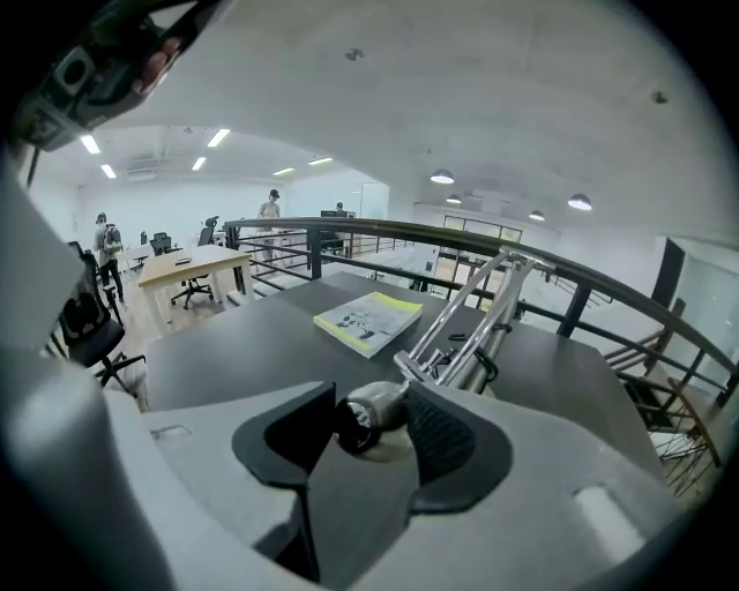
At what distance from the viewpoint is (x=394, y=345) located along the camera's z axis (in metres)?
0.409

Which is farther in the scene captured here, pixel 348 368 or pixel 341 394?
pixel 348 368

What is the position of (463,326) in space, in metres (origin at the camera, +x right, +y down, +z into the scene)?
(0.306, 0.102, 0.529)

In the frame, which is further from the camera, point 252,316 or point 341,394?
point 252,316

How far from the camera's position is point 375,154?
338.0cm

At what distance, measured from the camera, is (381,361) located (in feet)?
1.173

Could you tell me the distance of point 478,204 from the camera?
5.671 metres

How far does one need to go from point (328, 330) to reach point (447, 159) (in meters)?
6.253

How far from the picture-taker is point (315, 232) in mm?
1035

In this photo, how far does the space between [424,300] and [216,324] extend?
27.40 inches

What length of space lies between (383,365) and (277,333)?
270mm

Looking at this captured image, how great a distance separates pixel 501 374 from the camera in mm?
326

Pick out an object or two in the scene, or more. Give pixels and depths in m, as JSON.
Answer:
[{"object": "booklet", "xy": [372, 320], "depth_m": 0.462}]

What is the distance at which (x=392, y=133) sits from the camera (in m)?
3.327

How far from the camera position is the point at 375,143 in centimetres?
318.2

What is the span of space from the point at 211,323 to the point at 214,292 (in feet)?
7.814

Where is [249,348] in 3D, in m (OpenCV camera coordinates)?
(-0.272, 0.120, 0.339)

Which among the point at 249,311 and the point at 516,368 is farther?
the point at 249,311
